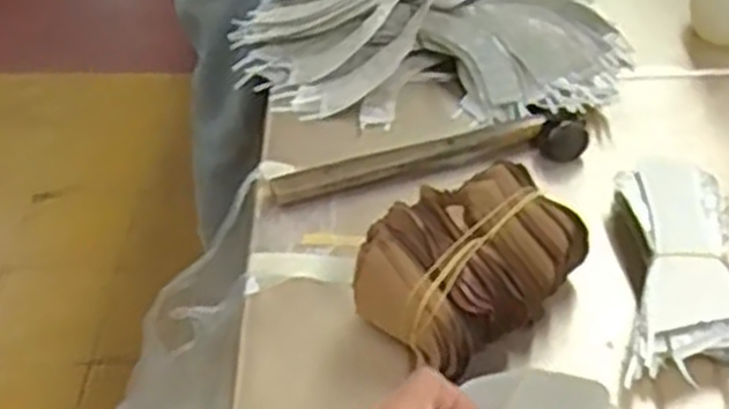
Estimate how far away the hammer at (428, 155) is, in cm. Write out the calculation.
Edge pixels: (268, 182), (588, 133)
Physical size across the line of sight: about 24.6 cm
Size in pixels = sqrt((588 - 268)^2 + (182 - 133)^2) = 324 px
Focal length: about 910 px
Depth = focal length * physical size / size in pixels = 910 * 24.6 / 324 = 69.1 cm
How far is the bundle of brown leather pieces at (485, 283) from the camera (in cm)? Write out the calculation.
Edge pixels: (527, 170), (382, 332)
Physical size across the line of sight: about 13.8 cm
Size in pixels = sqrt((527 - 382)^2 + (332 - 170)^2) = 217 px
Depth = focal length * physical size / size in pixels = 910 * 13.8 / 217 = 57.9 cm
